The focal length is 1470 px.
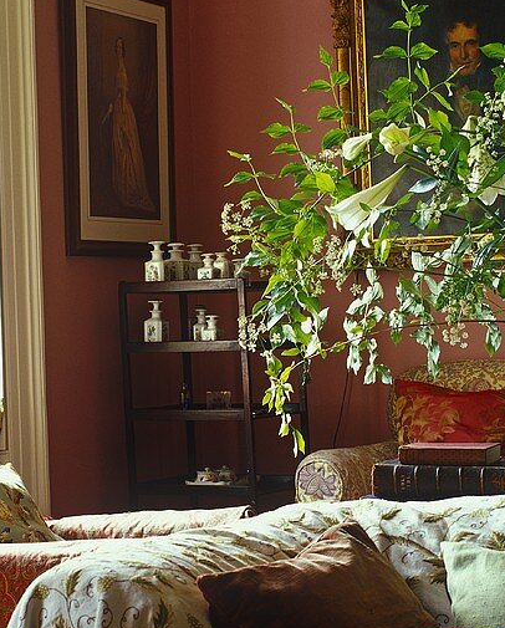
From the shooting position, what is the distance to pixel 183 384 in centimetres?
626

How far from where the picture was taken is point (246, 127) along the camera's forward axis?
6340 mm

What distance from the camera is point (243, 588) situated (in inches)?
86.9

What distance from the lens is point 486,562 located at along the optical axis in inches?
98.9

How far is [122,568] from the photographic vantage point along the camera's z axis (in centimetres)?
221

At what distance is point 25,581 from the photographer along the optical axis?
138 inches

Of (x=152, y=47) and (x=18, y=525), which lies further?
(x=152, y=47)

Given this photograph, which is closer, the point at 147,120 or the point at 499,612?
the point at 499,612

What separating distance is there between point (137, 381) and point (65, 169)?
996mm

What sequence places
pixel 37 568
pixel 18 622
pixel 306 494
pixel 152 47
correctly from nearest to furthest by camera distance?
pixel 18 622 < pixel 37 568 < pixel 306 494 < pixel 152 47

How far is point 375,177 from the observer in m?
6.05

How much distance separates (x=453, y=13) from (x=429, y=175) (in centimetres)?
354

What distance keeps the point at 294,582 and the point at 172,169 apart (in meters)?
4.15

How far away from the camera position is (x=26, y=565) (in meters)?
3.52

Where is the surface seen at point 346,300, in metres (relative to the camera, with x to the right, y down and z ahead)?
(0.39, -0.06, 6.13)

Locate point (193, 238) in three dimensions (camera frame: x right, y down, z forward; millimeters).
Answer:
(-258, -331, 6405)

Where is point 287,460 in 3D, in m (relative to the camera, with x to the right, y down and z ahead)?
(0.15, 0.62, 6.20)

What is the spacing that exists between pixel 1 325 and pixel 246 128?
1.65 meters

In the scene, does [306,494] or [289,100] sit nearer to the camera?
[306,494]

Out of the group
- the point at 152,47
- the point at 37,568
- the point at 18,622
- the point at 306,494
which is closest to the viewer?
the point at 18,622

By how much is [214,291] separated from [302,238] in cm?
329

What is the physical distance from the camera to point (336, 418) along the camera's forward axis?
6.16 m

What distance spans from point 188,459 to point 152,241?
0.92 metres
